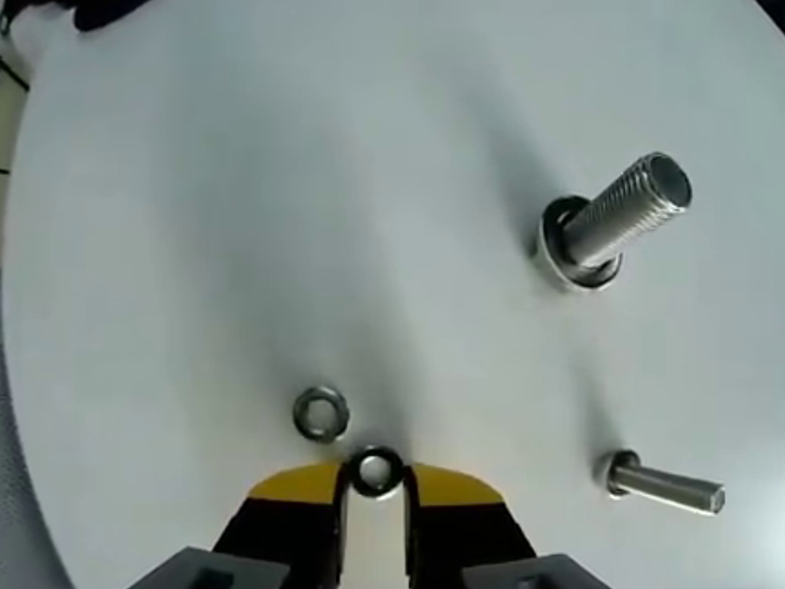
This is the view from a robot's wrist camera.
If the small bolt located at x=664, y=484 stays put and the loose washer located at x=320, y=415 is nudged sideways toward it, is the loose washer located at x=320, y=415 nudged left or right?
right
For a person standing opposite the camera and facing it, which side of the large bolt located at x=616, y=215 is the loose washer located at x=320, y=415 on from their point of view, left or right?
right
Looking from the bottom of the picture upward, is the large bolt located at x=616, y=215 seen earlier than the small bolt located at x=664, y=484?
no
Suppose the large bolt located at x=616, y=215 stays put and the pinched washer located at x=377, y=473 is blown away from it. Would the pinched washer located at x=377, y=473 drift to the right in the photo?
no
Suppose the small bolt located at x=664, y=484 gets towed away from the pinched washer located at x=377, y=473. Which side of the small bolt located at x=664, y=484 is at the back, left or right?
left
